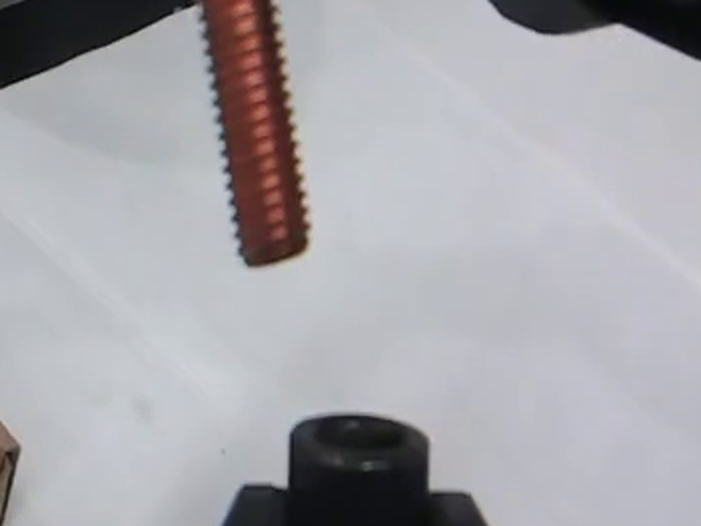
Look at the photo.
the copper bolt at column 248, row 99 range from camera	100 millimeters.
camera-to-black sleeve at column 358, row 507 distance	103 millimeters.
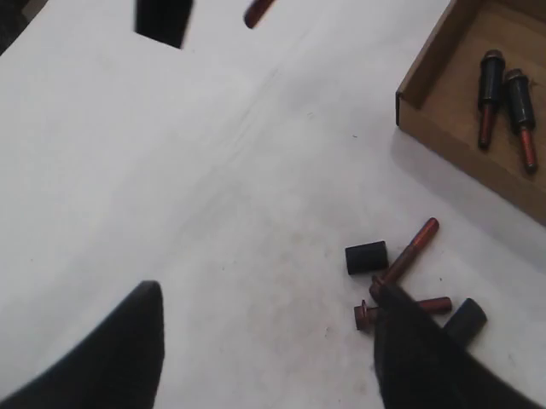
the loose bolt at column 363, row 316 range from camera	297 millimeters.
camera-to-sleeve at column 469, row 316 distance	275 millimeters.
